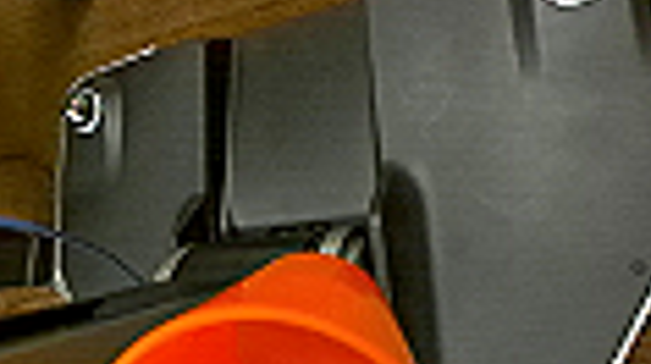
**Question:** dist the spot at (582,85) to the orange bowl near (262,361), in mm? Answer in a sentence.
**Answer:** The vector from the spot at (582,85) to the orange bowl near (262,361) has a length of 341 mm.

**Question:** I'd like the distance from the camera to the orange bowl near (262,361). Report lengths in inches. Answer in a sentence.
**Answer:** The orange bowl near (262,361) is at a depth of 6.5 in.

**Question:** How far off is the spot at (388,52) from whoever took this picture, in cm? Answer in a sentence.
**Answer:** The depth of the spot at (388,52) is 46.2 cm.

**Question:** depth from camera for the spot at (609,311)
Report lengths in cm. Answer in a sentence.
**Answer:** The distance between the lens and the spot at (609,311) is 35.1 cm.

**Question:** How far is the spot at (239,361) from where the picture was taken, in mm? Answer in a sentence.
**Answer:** The spot at (239,361) appears at a camera distance of 162 mm.

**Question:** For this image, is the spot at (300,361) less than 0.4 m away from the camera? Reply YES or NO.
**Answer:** YES

